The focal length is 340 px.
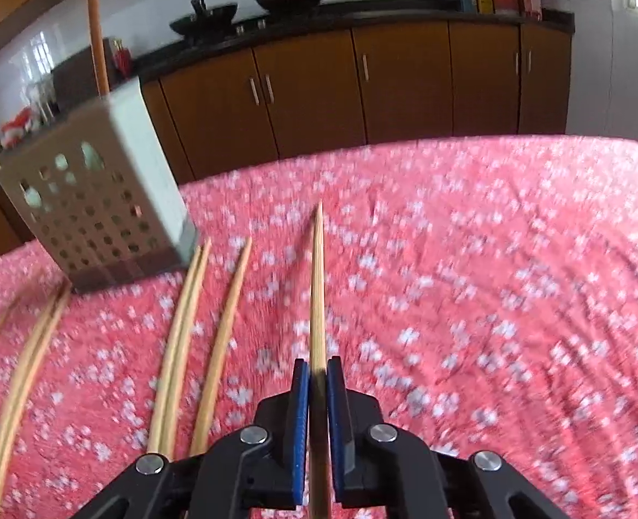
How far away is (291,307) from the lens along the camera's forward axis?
20.4 cm

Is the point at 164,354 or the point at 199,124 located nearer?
the point at 164,354

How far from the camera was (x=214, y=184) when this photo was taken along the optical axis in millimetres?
356

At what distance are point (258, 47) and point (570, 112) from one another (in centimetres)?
159.1

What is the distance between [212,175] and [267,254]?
4.179ft

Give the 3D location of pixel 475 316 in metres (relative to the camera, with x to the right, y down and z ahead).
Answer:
(0.088, 0.031, 0.174)

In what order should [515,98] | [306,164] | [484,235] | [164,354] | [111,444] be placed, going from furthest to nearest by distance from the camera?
[515,98]
[306,164]
[484,235]
[164,354]
[111,444]

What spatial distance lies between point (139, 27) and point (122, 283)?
1.84m

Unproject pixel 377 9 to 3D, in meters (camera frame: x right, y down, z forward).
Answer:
(0.316, -1.367, 1.445)

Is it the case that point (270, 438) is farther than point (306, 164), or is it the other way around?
point (306, 164)

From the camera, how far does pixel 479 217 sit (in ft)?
0.79

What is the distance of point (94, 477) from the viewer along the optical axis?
127mm

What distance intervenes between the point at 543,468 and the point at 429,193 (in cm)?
23.0

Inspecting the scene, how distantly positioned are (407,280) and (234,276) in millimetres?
119

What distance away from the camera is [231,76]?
3.731ft

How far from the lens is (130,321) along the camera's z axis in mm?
217

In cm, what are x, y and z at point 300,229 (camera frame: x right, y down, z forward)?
(-1.4, -2.3, 26.4)

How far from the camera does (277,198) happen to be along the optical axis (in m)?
0.31

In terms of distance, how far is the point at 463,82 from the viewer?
1.24 metres

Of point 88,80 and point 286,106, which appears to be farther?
point 88,80

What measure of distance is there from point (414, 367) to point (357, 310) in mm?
50

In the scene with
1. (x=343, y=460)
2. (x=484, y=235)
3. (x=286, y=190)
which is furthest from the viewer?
(x=286, y=190)

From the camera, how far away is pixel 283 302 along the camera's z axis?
20.8 centimetres
